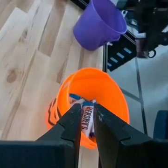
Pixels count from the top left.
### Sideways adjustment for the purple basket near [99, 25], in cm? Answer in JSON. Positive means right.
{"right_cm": 5.7}

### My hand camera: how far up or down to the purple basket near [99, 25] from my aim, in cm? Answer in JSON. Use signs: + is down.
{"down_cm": -6.9}

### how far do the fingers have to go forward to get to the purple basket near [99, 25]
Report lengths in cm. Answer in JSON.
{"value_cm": 35.1}

